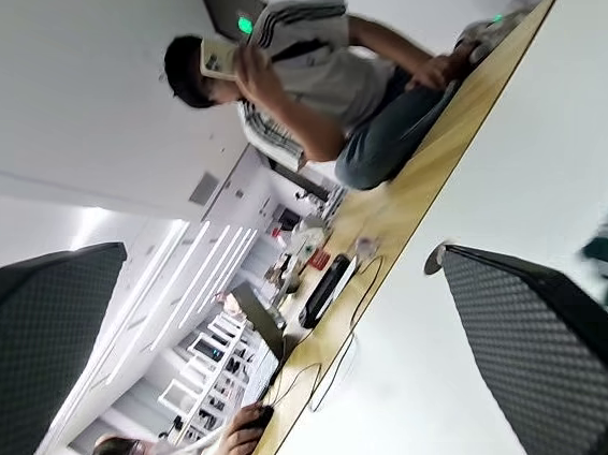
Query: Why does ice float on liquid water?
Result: Ice floats because it is less dense than liquid water.
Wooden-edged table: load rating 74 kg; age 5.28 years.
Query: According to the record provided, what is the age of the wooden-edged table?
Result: 5.28 years
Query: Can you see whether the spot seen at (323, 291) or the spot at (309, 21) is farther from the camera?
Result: spot at (309, 21)
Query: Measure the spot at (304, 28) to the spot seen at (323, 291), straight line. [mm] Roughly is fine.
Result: 825
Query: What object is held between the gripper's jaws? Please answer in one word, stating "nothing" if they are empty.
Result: Nothing
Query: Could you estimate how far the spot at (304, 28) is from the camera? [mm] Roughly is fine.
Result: 1042
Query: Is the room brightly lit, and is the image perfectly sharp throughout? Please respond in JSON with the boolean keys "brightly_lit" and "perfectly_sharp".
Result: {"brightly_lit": true, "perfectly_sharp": false}
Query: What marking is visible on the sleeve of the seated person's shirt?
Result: Dark stripes
